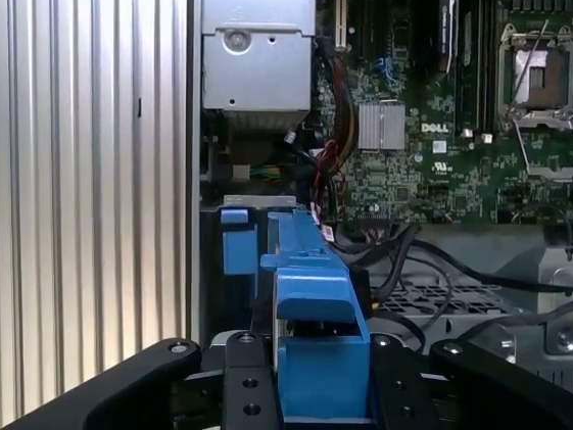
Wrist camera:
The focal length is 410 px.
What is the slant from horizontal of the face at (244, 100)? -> about 3°
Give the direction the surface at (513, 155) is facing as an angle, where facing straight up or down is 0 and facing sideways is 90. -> about 3°
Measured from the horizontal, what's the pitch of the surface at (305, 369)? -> about 8°
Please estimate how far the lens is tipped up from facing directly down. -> about 8°
